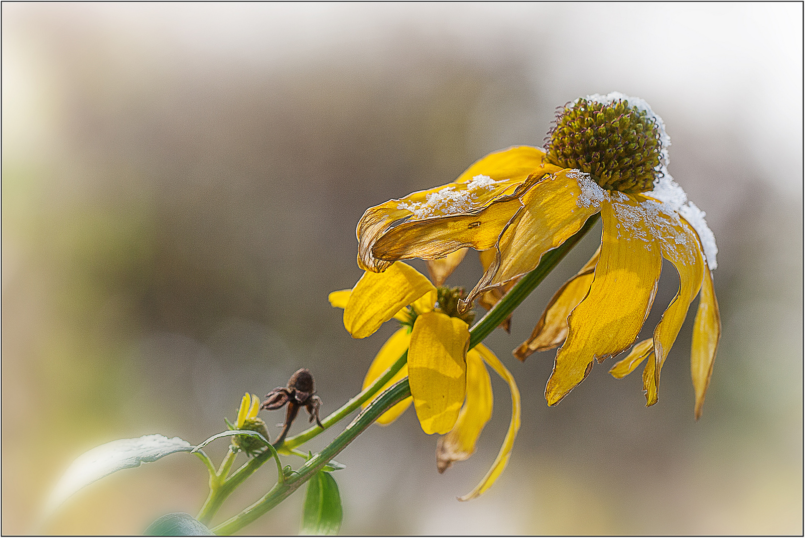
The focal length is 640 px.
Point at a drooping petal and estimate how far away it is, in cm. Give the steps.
Pixel: (609, 298)
Edges: (553, 404), (637, 203)
Apparent size = sqrt((637 - 553)^2 + (404 - 203)^2) = 218 px
Actual size: about 3.7 cm
Distance = focal length * actual size / apparent size = 640 * 3.7 / 218 = 10.9 cm
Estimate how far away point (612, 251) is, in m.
0.113
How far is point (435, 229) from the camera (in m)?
0.109
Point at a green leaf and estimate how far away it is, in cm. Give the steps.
Pixel: (112, 463)
Edges: (46, 502), (183, 439)
Apparent size = sqrt((183 - 46)^2 + (502 - 439)^2) = 151 px
Actual size: about 2.5 cm
Distance = focal length * actual size / apparent size = 640 * 2.5 / 151 = 10.6 cm
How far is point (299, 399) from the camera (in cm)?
12.2
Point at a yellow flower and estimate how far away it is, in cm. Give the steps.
Pixel: (554, 212)
Edges: (370, 208), (712, 289)
Apparent size = sqrt((712 - 370)^2 + (289 - 208)^2) = 351 px
Actual size: about 6.6 cm
Distance = focal length * actual size / apparent size = 640 * 6.6 / 351 = 12.0 cm
